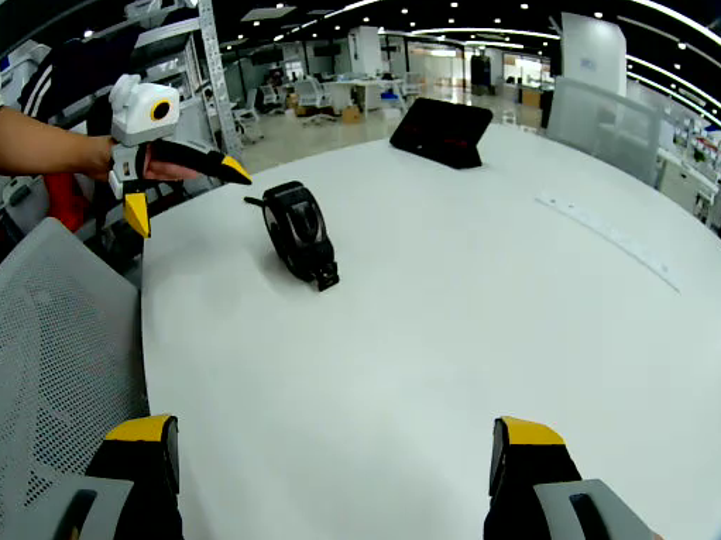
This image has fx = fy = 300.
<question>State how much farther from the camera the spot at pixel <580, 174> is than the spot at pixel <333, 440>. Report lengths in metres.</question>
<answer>around 0.351 m</answer>
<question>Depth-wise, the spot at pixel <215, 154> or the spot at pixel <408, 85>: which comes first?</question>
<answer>the spot at pixel <215, 154></answer>
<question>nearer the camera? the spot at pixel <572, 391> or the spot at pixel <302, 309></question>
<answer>the spot at pixel <572, 391></answer>
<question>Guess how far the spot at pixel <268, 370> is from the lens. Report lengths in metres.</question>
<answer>around 0.214 m</answer>
